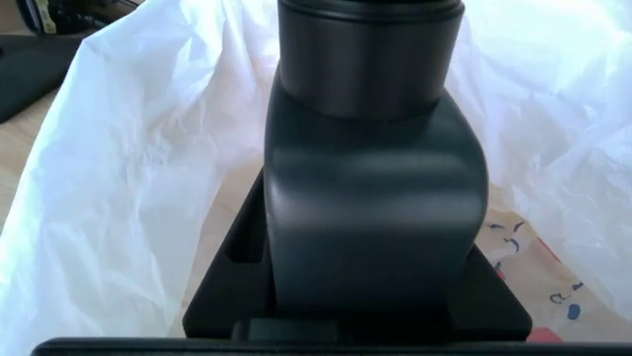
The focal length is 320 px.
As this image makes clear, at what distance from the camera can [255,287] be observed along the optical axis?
72 mm

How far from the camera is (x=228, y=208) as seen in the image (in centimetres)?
19.9

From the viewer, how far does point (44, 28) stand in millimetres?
446

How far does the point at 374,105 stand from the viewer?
0.196 feet

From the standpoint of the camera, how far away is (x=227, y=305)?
69 millimetres

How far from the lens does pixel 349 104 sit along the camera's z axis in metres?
0.060

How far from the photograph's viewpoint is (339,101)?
0.198 feet

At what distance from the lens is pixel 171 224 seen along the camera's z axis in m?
0.147
